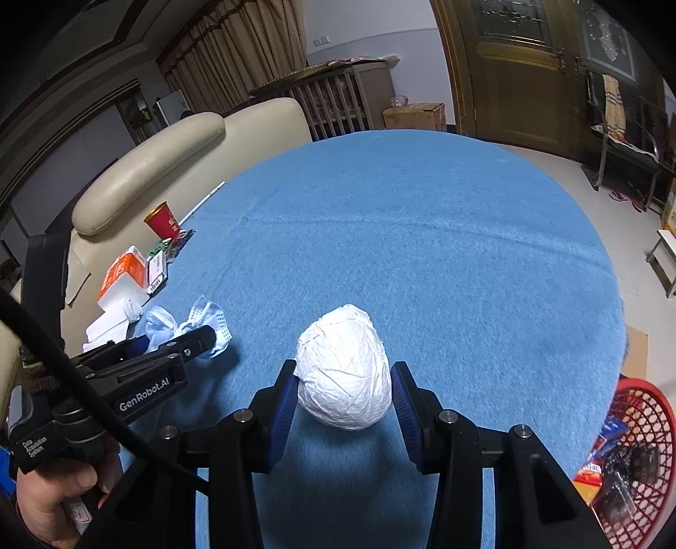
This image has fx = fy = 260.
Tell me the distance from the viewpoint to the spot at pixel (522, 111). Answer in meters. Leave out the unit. 1.362
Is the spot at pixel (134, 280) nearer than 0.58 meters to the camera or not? yes
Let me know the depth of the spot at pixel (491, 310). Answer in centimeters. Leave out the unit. 18.4
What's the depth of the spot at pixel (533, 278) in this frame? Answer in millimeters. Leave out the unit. 187
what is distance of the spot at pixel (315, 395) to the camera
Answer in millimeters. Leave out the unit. 97
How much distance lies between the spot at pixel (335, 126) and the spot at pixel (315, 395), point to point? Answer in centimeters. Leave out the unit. 222.6
